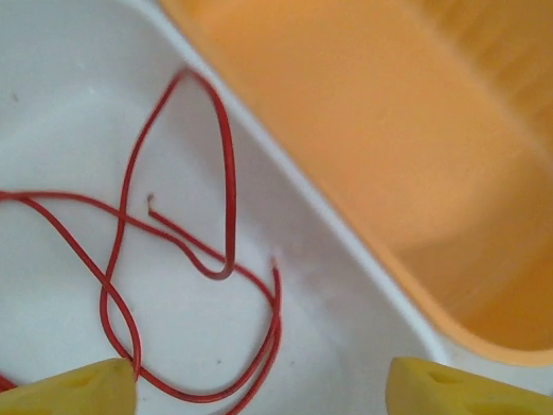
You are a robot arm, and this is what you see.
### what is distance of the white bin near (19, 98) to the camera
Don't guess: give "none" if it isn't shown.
7.5 inches

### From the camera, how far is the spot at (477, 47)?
9.8 inches

